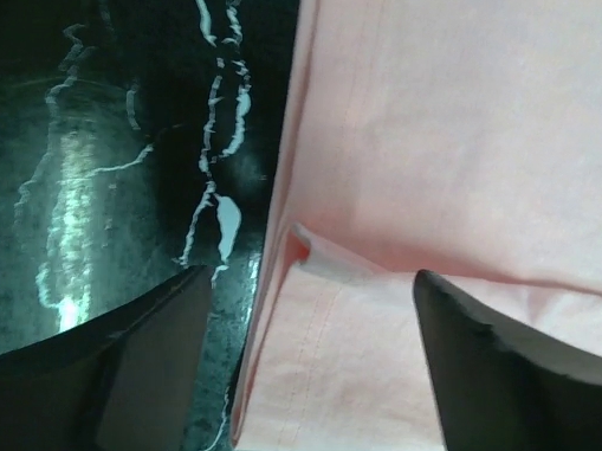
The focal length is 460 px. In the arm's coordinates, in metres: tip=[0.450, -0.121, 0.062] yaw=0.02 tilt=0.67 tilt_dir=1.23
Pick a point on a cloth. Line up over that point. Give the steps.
Cloth: pixel (490, 122)
Where the gripper would land: (283, 242)
Error right in the image ≈ 0.092 m
Error up in the image ≈ 0.049 m
Image right, in the arm's axes = (cos(yaw), sin(yaw)) = (cos(0.02), sin(0.02)) = (1.000, 0.020)
Image up, in the arm's axes = (-sin(yaw), cos(yaw)) = (-0.020, 1.000)
Move = error right × image right + error up × image up = 0.092 × (1.000, 0.020) + 0.049 × (-0.020, 1.000) = (0.091, 0.051) m
Goal = tip + move = (0.450, -0.121) + (0.091, 0.051) = (0.541, -0.070) m
Distance to move = √(0.091² + 0.051²) = 0.104 m
Lined up to begin with (within 0.02 m)? 0.104 ≥ 0.02, so no
